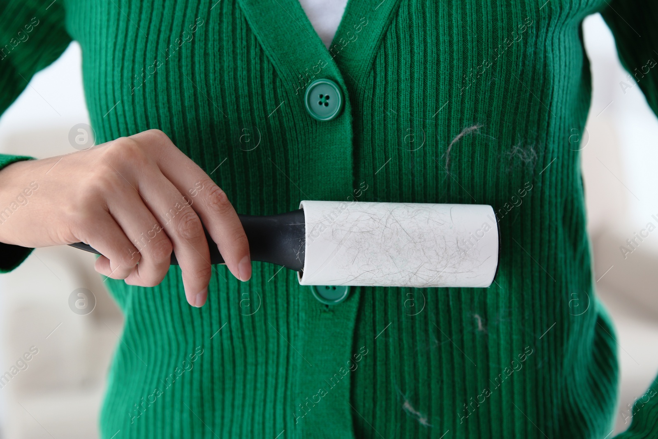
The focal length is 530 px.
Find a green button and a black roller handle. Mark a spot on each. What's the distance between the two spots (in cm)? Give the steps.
Green button: pixel (324, 99), depth ≈ 29.6 cm
Black roller handle: pixel (262, 240), depth ≈ 28.0 cm
Gap in the image plane ≈ 8.4 cm
Depth gap = 29.6 - 28.0 = 1.6 cm
Distance = √(gap in the image plane² + depth gap²) = √(8.4² + 1.6²) = 8.6 cm
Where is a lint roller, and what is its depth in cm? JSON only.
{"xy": [377, 243], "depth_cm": 27.9}
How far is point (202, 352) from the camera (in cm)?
32.5
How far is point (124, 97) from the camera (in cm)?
30.6
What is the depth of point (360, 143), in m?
0.31
